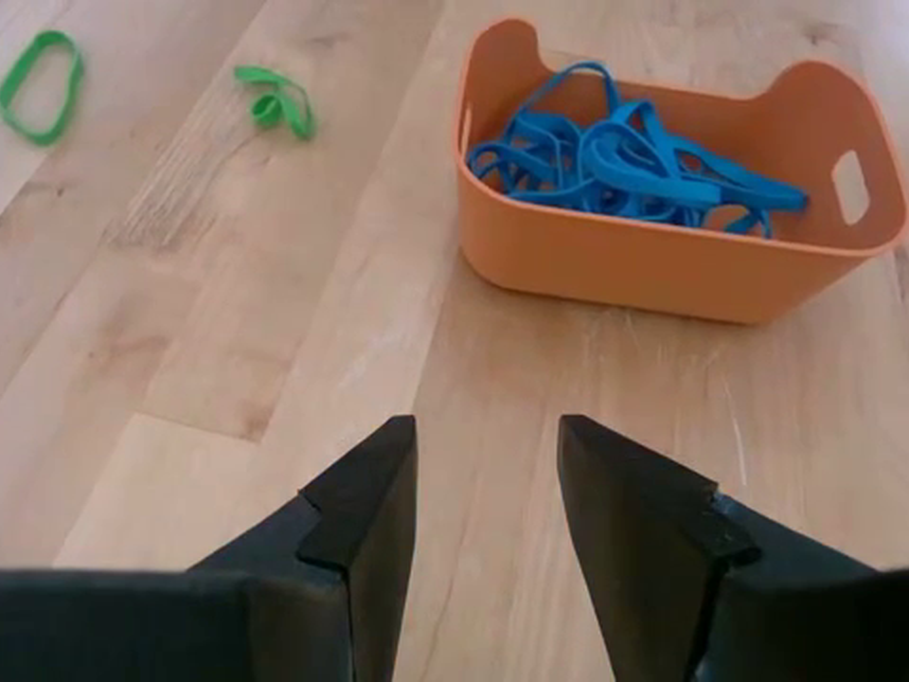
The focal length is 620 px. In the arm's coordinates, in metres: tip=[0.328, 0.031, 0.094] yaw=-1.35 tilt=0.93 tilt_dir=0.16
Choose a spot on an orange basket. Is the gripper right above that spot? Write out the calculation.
Orange basket: pixel (677, 266)
Spot straight below the gripper: (442, 580)
Error right in the image ≈ 0.077 m
Error up in the image ≈ 0.093 m
Image right, in the arm's axes = (cos(yaw), sin(yaw)) = (cos(-1.35), sin(-1.35)) = (0.219, -0.976)
Image up, in the arm's axes = (-sin(yaw), cos(yaw)) = (0.976, 0.219)
Move = error right · image right + error up · image up = 0.077 · (0.219, -0.976) + 0.093 · (0.976, 0.219) = (0.108, -0.055) m
New position = tip + move = (0.328, 0.031) + (0.108, -0.055) = (0.436, -0.024) m
Length of the move = √(0.108² + (-0.055)²) = 0.121 m
Lined up (within 0.02 m)? 0.121 ≥ 0.02, so no
